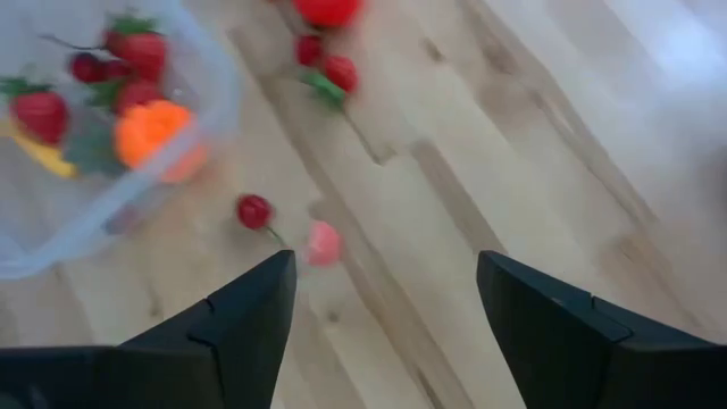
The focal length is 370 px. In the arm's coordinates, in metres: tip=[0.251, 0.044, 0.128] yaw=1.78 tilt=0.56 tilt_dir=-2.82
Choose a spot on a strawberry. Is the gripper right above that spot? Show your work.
Strawberry: pixel (39, 108)
Going straight down, the gripper lands at: (392, 273)
Gap right in the image ≈ -0.237 m
Gap up in the image ≈ 0.108 m
Image right, in the arm's axes = (cos(yaw), sin(yaw)) = (cos(1.78), sin(1.78)) = (-0.208, 0.978)
Image up, in the arm's axes = (-sin(yaw), cos(yaw)) = (-0.978, -0.208)
Move = gap right * image right + gap up * image up = -0.237 * (-0.208, 0.978) + 0.108 * (-0.978, -0.208) = (-0.056, -0.254) m
New position = tip + move = (0.251, 0.044) + (-0.056, -0.254) = (0.195, -0.210) m
Length of the move = sqrt((-0.056)^2 + (-0.254)^2) = 0.260 m
Lined up (within 0.02 m)? 0.260 >= 0.02, so no
